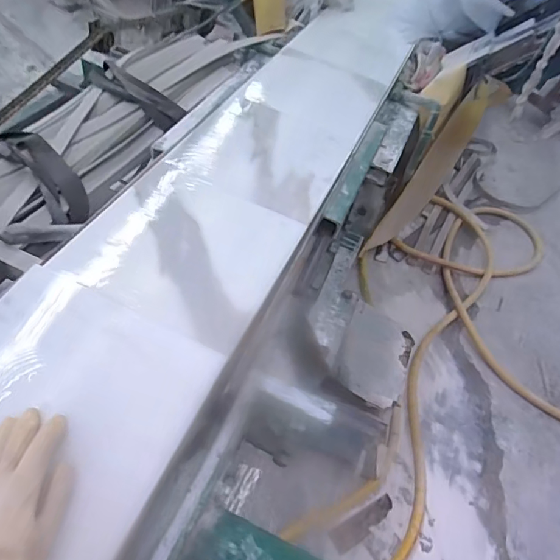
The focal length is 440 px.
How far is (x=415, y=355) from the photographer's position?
154.5 cm

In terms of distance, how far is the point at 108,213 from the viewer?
71.9cm

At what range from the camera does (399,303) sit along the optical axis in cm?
165.6

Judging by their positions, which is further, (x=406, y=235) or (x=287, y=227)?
(x=406, y=235)

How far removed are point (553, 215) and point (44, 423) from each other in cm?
228.3

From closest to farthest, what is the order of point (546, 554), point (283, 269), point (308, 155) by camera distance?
point (283, 269) < point (308, 155) < point (546, 554)

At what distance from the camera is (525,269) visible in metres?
1.867

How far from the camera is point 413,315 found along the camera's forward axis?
1.631 meters

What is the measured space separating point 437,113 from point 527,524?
1203mm

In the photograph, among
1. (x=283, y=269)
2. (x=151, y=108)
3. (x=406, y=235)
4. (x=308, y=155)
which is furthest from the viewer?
(x=406, y=235)

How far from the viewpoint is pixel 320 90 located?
3.522ft

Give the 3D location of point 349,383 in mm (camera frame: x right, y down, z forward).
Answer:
(158, 237, 1015)

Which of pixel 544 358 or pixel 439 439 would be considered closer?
pixel 439 439

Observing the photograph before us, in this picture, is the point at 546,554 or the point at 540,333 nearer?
the point at 546,554

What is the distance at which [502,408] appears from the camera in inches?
58.61

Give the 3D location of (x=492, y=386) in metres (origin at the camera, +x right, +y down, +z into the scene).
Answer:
(0.736, 0.369, 1.541)

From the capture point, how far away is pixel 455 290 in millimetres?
1730

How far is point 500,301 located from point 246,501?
48.60 inches

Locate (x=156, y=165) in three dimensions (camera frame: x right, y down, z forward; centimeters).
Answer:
(-22.5, -20.7, 80.6)

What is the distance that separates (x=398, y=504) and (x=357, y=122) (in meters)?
1.018

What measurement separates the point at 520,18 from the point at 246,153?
34.66 inches

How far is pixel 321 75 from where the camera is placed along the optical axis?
1126 millimetres

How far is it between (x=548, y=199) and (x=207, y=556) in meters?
2.245
